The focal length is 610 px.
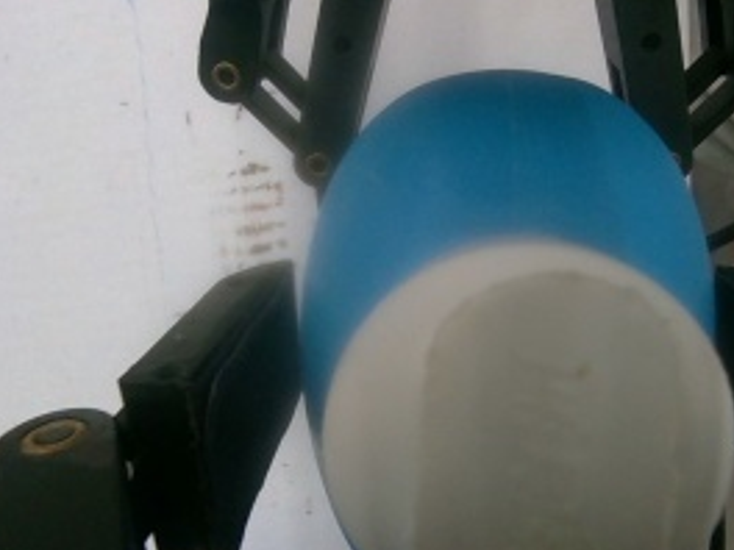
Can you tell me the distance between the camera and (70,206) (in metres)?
0.378

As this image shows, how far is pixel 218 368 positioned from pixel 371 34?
2.20 inches

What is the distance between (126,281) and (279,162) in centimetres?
11.7

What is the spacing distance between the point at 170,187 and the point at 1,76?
12.0 centimetres

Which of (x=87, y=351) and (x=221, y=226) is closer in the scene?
(x=221, y=226)

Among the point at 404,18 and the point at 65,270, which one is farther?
the point at 65,270

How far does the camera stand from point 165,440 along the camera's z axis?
95 mm

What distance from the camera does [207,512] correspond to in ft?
0.321

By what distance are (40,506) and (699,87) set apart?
108 millimetres

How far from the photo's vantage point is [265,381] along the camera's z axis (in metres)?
0.118

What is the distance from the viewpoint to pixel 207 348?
10.2 cm

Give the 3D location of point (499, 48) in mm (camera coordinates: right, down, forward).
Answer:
(71, -121, 318)

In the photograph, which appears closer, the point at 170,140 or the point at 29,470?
the point at 29,470

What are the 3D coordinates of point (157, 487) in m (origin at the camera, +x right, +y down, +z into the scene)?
(-0.032, 0.033, 0.097)

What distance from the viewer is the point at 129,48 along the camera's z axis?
14.20 inches

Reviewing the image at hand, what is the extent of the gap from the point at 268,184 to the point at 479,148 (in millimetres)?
297

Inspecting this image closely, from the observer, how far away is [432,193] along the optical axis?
0.206ft

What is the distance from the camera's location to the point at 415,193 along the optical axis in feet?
0.209

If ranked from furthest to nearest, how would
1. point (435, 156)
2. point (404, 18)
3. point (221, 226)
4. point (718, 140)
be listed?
point (718, 140) > point (221, 226) > point (404, 18) > point (435, 156)

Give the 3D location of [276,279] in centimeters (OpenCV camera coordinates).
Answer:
(-1.8, 0.1, 12.9)

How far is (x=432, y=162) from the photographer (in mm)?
65

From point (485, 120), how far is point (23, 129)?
38.4 centimetres

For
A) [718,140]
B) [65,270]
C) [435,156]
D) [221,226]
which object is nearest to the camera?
[435,156]
